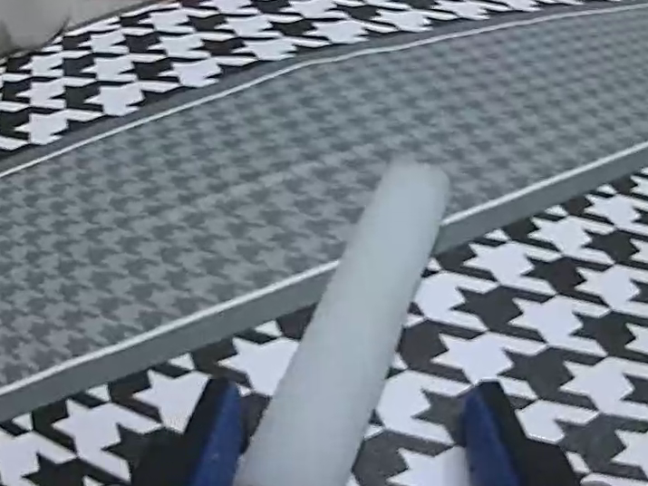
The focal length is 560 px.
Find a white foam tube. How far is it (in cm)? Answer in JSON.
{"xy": [298, 461], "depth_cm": 11.0}
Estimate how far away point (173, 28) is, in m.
0.264
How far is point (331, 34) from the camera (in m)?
0.249
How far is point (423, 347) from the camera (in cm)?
13.9
